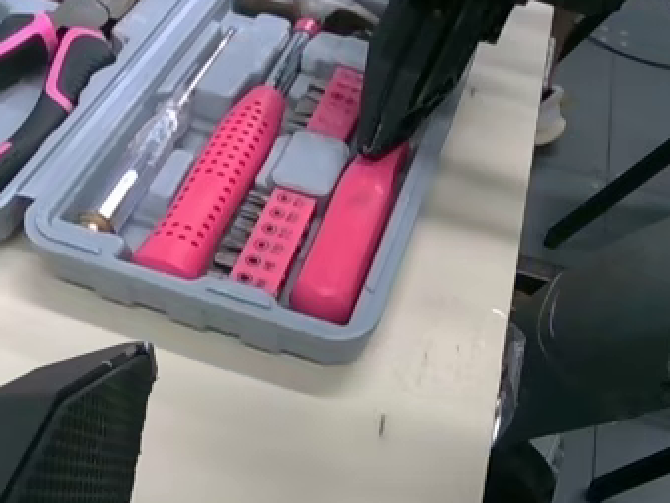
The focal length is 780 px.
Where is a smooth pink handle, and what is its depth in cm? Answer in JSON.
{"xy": [347, 226], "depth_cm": 26.1}
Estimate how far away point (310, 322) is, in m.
0.236
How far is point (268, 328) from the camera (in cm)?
23.7
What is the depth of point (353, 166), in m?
0.278
